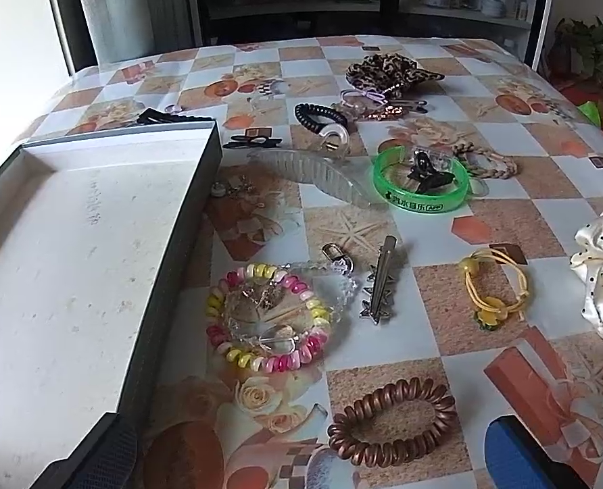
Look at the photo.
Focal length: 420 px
[request] depth of the spot at pixel x=588, y=194
In centimetres, please. Answer in JSON.
[reply] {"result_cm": 31.6}
[request] depth of the spot at pixel x=272, y=455
In centimetres, please. Answer in JSON.
[reply] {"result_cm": 17.7}
[request] depth of the spot at pixel x=11, y=54
In centimetres, please. Answer in JSON.
[reply] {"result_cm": 57.2}
